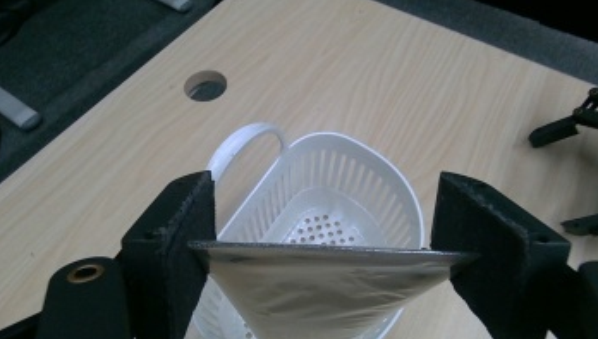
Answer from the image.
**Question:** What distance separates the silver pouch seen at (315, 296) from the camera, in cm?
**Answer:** 8.7 cm

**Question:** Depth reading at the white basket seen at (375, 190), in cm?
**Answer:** 28.6 cm

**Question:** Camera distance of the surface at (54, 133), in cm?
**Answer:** 122.9 cm

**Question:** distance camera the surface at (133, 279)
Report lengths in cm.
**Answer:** 6.8 cm

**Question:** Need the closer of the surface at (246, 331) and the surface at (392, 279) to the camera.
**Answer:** The surface at (392, 279)

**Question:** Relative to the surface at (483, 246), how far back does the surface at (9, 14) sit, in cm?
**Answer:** 142.2 cm

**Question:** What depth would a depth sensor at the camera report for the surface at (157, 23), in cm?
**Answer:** 152.5 cm

